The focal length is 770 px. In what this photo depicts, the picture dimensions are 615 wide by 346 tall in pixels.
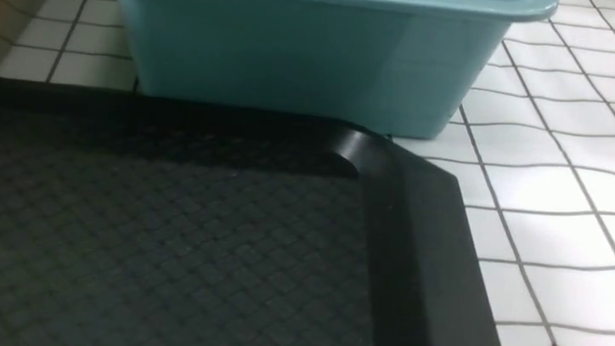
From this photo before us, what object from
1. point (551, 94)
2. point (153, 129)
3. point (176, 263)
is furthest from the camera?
point (551, 94)

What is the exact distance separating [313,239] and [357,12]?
10.6cm

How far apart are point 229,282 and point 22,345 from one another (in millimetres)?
82

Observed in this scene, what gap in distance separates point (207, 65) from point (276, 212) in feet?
0.28

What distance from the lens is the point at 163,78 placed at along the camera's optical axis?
39.5 centimetres

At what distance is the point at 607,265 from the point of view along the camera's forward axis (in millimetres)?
355

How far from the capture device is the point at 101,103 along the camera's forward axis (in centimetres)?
39.1

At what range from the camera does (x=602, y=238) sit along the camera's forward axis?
1.217 feet

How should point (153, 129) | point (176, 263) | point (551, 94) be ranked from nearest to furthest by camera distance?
point (176, 263) → point (153, 129) → point (551, 94)

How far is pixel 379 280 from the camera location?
0.32 m

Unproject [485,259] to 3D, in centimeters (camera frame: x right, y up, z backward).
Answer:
(8.0, -3.9, -34.5)

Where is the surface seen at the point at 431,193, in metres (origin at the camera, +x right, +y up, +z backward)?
(0.057, -0.009, -0.354)

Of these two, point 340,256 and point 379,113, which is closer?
point 340,256

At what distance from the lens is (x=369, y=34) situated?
36.8 cm

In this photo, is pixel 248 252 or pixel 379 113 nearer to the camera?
pixel 248 252

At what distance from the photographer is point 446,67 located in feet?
1.26

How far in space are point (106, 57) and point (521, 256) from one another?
0.26 metres

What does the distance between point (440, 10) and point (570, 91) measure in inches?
7.50

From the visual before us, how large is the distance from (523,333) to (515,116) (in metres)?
0.19

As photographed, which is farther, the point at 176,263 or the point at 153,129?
the point at 153,129

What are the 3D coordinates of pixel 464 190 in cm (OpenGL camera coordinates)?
(7.9, -0.9, -39.1)

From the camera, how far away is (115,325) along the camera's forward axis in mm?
282

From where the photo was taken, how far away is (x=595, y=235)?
37.2 cm
